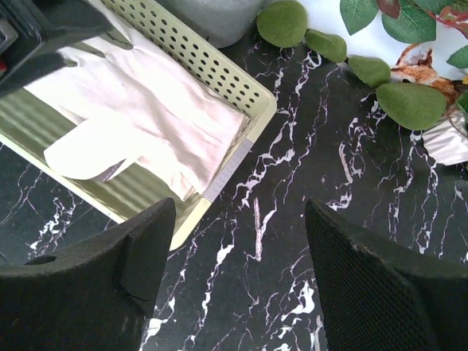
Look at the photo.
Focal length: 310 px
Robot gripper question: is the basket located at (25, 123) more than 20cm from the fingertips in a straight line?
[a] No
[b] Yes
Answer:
[b]
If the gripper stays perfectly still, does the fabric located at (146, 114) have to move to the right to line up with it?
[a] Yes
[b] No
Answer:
[a]
